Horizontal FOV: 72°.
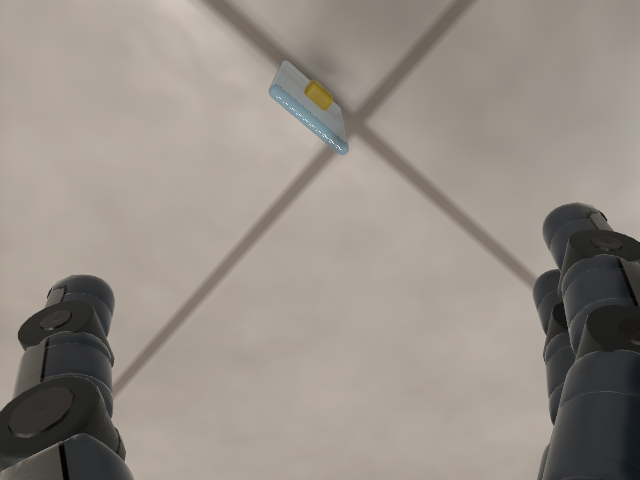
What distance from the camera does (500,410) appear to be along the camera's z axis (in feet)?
1.294

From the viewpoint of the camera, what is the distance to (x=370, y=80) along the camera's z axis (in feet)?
0.833

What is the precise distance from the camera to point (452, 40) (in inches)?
9.59

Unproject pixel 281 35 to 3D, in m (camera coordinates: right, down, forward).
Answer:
(-0.021, -0.112, 0.242)

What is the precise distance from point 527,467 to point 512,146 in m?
0.337

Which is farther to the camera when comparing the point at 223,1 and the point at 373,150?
the point at 373,150

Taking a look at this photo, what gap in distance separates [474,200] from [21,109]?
28.4 centimetres

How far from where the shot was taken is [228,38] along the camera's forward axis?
0.795 ft

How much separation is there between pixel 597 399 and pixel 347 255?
255 millimetres

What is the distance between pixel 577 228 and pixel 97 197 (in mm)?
280

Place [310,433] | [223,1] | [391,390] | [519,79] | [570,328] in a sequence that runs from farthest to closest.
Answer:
[310,433] > [391,390] > [519,79] > [223,1] > [570,328]

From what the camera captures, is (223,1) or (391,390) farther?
(391,390)

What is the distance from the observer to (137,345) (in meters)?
0.354

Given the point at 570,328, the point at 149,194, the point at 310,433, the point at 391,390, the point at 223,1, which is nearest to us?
the point at 570,328

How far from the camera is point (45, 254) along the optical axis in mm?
311

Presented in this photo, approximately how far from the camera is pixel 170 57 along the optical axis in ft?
0.811

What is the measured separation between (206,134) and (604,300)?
238 mm

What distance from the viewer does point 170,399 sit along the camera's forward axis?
1.263 ft

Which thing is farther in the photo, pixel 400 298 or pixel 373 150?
pixel 400 298

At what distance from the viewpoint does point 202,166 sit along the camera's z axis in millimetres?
279

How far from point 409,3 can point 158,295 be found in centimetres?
25.5

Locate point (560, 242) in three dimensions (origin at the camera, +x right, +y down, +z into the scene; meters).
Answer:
(0.054, 0.001, 0.100)

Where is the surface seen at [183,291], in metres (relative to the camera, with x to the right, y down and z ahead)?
(-0.101, 0.038, 0.327)
